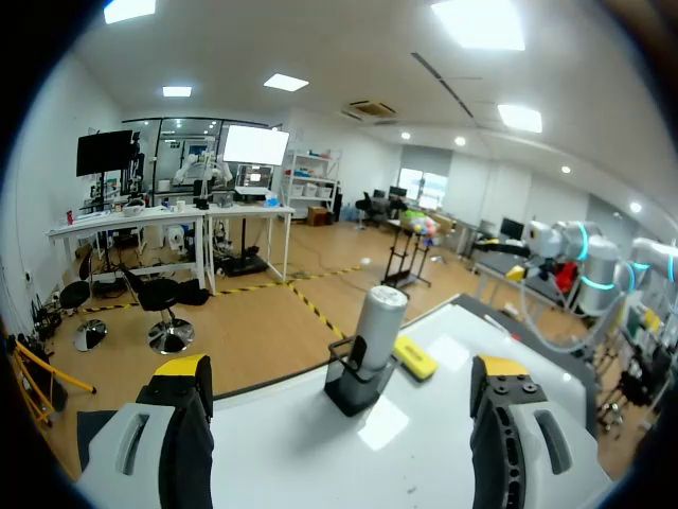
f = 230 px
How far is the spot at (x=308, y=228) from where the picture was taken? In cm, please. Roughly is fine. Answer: ~429 cm.
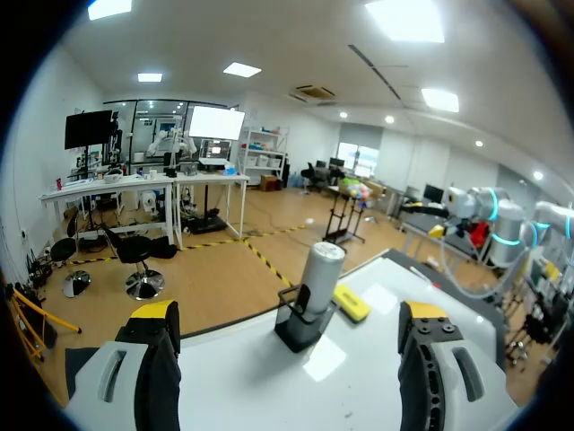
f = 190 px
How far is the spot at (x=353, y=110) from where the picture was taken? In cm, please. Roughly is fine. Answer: ~394 cm.
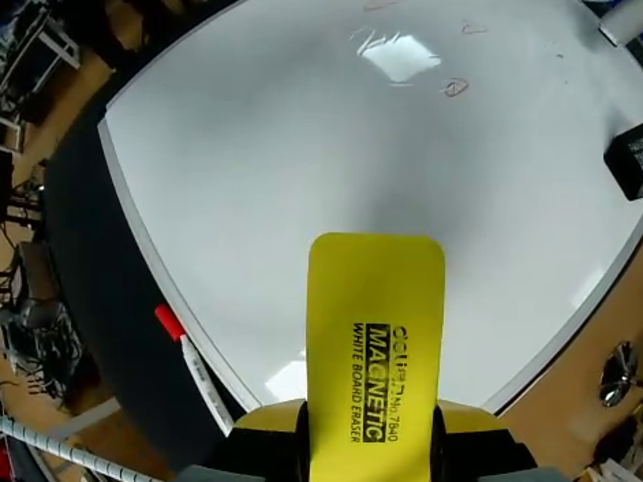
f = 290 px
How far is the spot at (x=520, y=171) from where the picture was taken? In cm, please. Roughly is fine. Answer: ~22 cm.
